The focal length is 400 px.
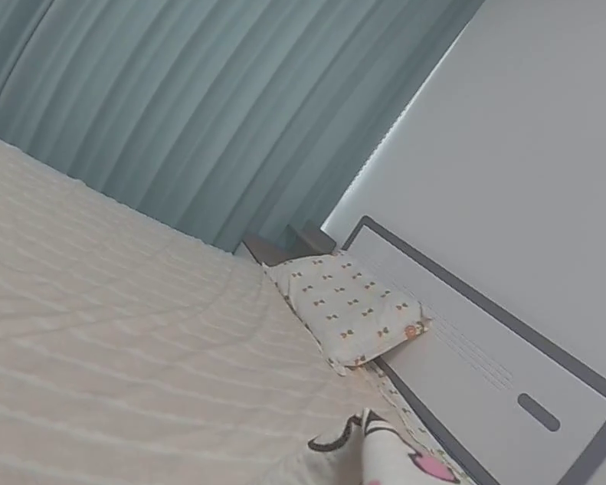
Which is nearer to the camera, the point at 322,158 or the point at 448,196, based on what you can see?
the point at 448,196

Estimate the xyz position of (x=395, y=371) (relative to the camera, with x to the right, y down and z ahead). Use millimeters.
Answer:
(330, 482, 1398)

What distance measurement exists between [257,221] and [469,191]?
1095mm

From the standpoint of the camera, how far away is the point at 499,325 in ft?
3.726

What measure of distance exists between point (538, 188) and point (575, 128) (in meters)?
0.282

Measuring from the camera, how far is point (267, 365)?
1.017 metres

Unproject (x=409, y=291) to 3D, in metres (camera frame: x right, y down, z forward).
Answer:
(0.414, 0.194, 1.515)

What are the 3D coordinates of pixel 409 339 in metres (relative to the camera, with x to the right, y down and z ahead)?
(0.386, 0.362, 1.413)

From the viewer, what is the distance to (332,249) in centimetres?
198.8

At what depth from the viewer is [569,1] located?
1459mm

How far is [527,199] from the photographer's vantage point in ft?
4.118

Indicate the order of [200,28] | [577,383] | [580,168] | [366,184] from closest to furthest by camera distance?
[577,383]
[580,168]
[200,28]
[366,184]

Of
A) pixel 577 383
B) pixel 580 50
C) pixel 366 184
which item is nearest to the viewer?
pixel 577 383

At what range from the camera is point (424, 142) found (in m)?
1.857

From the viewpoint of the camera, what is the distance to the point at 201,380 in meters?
0.804

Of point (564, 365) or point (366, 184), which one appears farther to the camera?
point (366, 184)

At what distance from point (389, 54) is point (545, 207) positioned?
1240mm

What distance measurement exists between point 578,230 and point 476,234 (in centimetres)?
39.5

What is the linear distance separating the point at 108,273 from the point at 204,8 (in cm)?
123.1

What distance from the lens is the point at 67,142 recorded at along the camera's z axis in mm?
1616

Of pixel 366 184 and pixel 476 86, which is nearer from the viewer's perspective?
pixel 476 86

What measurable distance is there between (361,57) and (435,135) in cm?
56.8

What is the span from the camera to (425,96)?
2.019m
